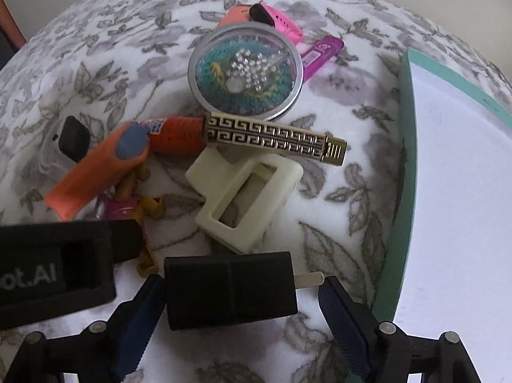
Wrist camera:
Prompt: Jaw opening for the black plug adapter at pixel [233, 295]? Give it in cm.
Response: Roughly 2.8 centimeters.

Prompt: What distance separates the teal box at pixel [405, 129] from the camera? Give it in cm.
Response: It's 13.3 centimeters away.

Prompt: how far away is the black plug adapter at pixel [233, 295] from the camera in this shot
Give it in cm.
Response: 8.8 centimeters from the camera.

